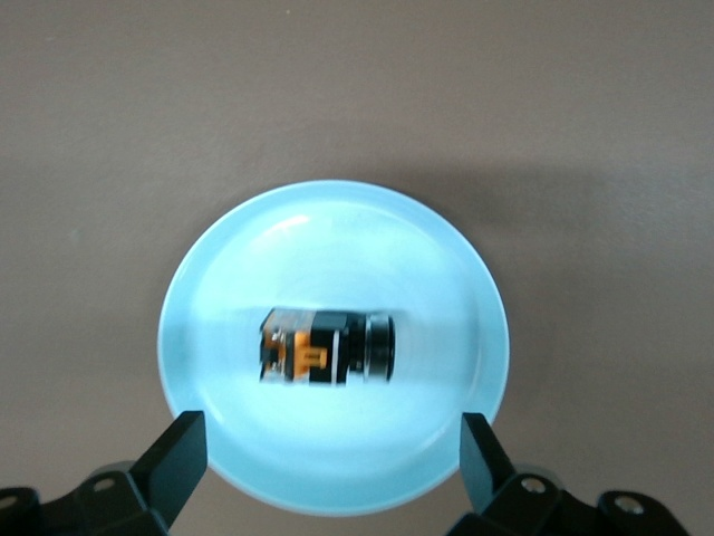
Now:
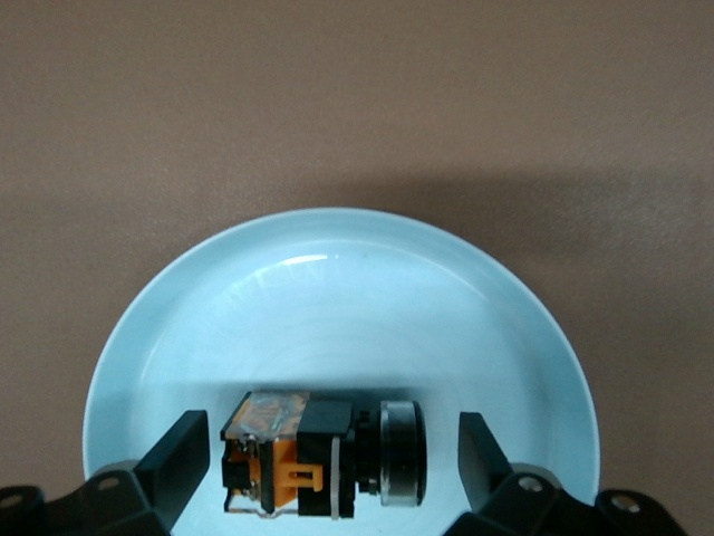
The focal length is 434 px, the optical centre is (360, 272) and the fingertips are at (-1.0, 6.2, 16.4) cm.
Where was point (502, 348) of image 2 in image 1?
[452, 286]
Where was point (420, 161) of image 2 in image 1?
[400, 150]
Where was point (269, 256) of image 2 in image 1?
[291, 213]
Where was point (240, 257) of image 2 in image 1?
[271, 213]
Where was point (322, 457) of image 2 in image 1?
[327, 344]
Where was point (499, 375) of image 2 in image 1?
[448, 304]
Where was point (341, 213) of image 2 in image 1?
[345, 185]
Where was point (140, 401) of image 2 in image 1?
[195, 315]
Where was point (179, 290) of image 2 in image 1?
[227, 235]
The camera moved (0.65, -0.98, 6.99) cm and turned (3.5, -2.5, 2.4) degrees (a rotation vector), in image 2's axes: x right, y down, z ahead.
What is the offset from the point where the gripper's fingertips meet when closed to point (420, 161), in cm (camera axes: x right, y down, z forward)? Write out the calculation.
In image 1: (400, 150)
Lens distortion: small
With the camera's turn undone = (400, 150) rotated by (-3.5, 2.5, -2.4) degrees = (414, 176)
Disparity in y = 176 - 161 = 15 px
Pixels from centre = 176 - 272 = -96 px
Depth = (focal length · move down - pixels from centre · move ahead) / disparity = (434 · (-0.98) - (-96) · 6.99) / 15 = (-425.32 - (-671.04)) / 15 = 245.72 / 15 = 16.4 cm
Right of the camera = (x - centre x) · depth / focal length = (420 - 360) · 16.4 / 434 = 2.3 cm
Down from the camera = (y - centre y) · depth / focal length = (161 - 272) · 16.4 / 434 = -4.2 cm
From the fingertips = (right, down, depth) - fingertips = (2.3, -4.2, 16.4) - (-1.0, 6.2, 16.4) = (3.3, -10.4, 0.0) cm
Would the fingertips close on that exact spot? no
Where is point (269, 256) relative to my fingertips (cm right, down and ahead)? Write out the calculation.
In image 1: (291, 213)
Lens distortion: small
With the camera's turn undone = (291, 213) rotated by (-3.5, 2.5, -2.4) degrees = (309, 243)
Disparity in x = 309 - 269 = 40 px
Pixels from centre = 309 - 360 = -51 px
Depth = (focal length · move right - pixels from centre · move ahead) / disparity = (434 · 0.65 - (-51) · 6.99) / 40 = (282.1 - (-356.49)) / 40 = 638.59 / 40 = 16.0 cm
Right of the camera = (x - centre x) · depth / focal length = (269 - 360) · 16.0 / 434 = -3.4 cm
Down from the camera = (y - centre y) · depth / focal length = (256 - 272) · 16.0 / 434 = -0.6 cm
From the fingertips = (right, down, depth) - fingertips = (-3.4, -0.6, 16.0) - (-1.0, 6.2, 16.4) = (-2.4, -6.8, -0.4) cm
Would the fingertips close on that exact spot? no
